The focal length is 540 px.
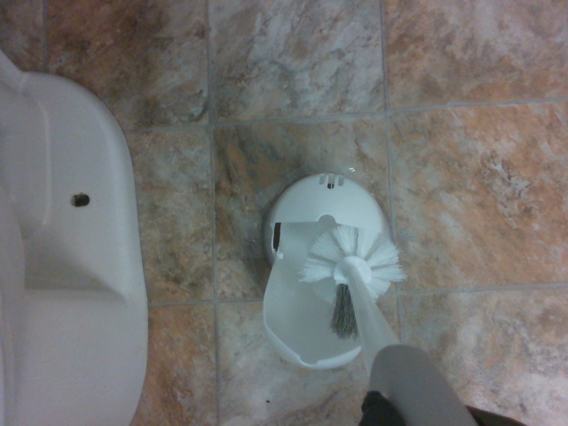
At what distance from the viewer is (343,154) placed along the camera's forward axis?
0.587 m

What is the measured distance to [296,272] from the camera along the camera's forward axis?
0.475 meters

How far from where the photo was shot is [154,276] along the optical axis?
0.596m

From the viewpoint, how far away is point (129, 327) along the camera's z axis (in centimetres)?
56.4

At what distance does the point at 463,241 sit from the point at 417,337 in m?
0.110

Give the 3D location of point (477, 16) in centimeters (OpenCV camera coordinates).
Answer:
(20.6, -20.5, 58.3)

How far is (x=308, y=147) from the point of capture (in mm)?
592

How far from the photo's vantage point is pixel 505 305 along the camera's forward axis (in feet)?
1.822

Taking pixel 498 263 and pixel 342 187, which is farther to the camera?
pixel 498 263

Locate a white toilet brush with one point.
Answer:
[351,257]

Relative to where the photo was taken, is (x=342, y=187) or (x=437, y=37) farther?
(x=437, y=37)

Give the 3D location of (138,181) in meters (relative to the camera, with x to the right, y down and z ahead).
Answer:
(-0.165, -0.029, 0.609)

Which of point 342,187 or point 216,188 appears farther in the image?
point 216,188

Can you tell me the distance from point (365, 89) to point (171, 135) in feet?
0.725

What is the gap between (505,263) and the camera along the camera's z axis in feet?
1.835

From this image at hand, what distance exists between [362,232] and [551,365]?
284mm

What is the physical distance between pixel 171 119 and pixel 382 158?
239mm

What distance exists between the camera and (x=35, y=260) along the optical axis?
1.932ft
